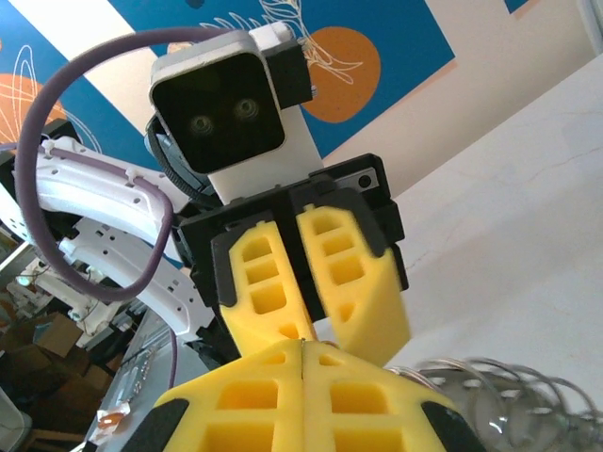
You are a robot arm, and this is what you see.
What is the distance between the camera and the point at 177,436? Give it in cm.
5.4 centimetres
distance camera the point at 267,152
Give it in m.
0.159 metres
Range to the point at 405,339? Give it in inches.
4.6 inches
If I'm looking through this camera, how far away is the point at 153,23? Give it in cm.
61.4 centimetres
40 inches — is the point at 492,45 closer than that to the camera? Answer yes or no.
yes
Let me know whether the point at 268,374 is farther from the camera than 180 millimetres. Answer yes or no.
no
